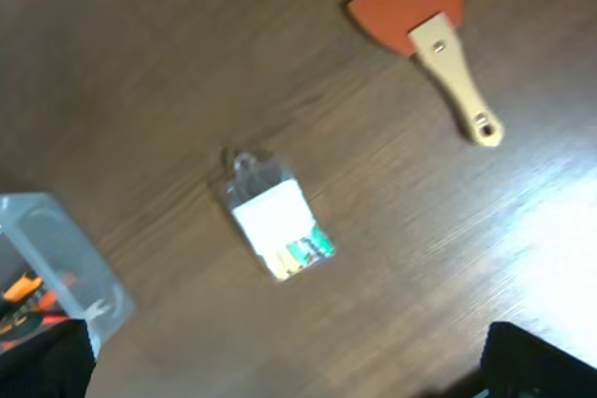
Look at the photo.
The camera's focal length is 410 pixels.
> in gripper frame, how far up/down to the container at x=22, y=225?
down by 105 mm
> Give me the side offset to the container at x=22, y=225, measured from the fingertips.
left by 232 mm
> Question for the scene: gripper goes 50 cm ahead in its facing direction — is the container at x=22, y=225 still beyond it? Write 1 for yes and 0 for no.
0
